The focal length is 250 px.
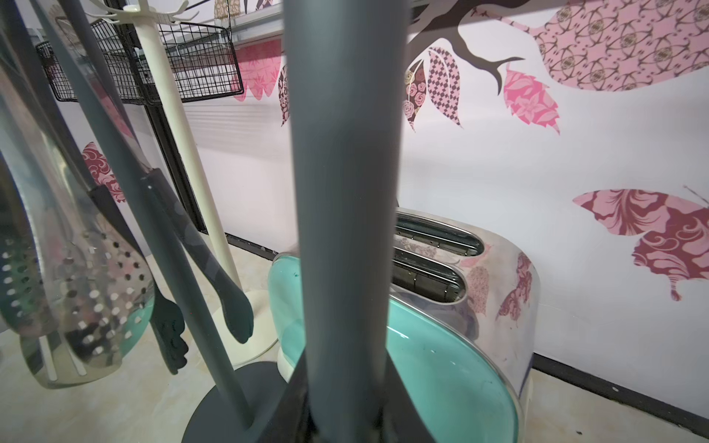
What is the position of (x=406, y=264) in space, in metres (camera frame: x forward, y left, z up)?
(0.231, -0.057, -0.044)

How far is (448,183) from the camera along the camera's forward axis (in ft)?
1.15

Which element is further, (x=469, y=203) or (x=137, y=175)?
(x=469, y=203)

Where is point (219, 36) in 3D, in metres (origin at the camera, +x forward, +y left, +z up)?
(0.392, 0.199, 0.259)

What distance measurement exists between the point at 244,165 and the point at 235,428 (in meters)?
0.44

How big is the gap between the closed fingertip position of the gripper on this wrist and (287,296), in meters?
0.16

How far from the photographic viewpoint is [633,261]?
0.910 ft

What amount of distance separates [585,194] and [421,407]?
28.1 cm

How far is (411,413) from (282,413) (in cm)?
3.3

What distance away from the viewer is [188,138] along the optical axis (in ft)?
0.96

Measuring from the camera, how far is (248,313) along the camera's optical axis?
18.3 centimetres

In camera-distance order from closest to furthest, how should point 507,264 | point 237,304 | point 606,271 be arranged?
1. point 237,304
2. point 507,264
3. point 606,271

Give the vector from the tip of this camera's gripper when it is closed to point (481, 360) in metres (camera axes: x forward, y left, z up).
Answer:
(0.054, -0.081, -0.032)

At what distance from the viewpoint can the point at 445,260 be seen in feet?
0.70

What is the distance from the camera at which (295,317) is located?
248 mm

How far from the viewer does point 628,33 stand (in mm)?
218

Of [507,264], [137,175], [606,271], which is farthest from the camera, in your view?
[606,271]

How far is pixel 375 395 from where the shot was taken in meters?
0.06

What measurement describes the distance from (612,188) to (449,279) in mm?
220

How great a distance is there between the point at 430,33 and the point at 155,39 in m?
0.30

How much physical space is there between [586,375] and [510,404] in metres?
0.29

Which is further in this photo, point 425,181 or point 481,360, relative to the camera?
point 425,181

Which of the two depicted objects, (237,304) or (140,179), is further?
(237,304)

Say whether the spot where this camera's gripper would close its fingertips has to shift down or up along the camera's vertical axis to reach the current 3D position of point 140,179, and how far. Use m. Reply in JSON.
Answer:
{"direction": "up", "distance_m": 0.068}

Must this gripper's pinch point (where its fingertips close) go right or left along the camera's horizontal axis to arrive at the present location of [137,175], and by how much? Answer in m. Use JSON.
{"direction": "left", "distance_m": 0.117}

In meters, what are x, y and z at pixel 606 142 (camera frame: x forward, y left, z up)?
(0.253, -0.267, 0.067)

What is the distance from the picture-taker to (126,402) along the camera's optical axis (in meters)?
0.33
